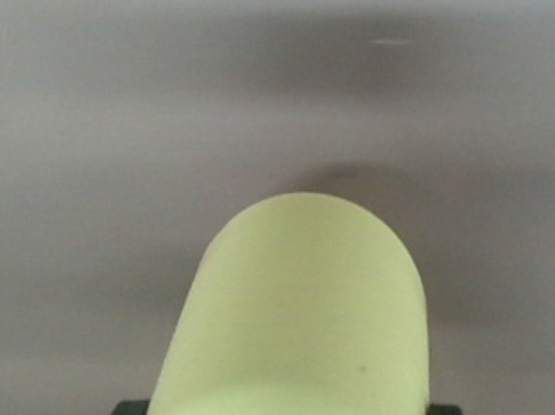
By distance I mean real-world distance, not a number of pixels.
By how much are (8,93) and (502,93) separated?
181mm

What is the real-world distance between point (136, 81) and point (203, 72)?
25 millimetres

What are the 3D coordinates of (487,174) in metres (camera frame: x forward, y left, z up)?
(0.248, -0.077, 0.012)

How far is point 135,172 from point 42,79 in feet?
0.156

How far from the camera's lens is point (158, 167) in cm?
26.5

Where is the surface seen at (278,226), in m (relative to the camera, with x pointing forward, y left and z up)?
(0.182, -0.001, -0.005)

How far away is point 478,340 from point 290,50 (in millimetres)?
132

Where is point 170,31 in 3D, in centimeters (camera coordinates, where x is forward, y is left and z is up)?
(25.0, 3.8, 6.3)

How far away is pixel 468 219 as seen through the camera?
0.254m

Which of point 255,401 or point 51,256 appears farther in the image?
point 51,256

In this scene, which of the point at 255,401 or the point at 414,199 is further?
the point at 414,199

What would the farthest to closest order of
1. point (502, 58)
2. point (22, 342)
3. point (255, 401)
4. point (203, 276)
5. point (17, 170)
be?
point (22, 342) > point (17, 170) > point (502, 58) > point (203, 276) > point (255, 401)

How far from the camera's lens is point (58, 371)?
11.64 inches

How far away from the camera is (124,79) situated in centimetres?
25.7

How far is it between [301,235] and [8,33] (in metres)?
0.151

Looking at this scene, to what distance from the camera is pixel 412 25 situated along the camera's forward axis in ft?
0.780

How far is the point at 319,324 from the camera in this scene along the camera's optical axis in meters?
0.142

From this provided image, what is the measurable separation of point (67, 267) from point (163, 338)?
47mm

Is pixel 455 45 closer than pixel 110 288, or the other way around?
pixel 455 45

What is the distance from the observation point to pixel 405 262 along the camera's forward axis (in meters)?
0.183

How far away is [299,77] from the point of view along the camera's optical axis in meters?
0.248

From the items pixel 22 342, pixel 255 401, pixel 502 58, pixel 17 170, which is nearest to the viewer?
pixel 255 401

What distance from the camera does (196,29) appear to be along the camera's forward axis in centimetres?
24.9
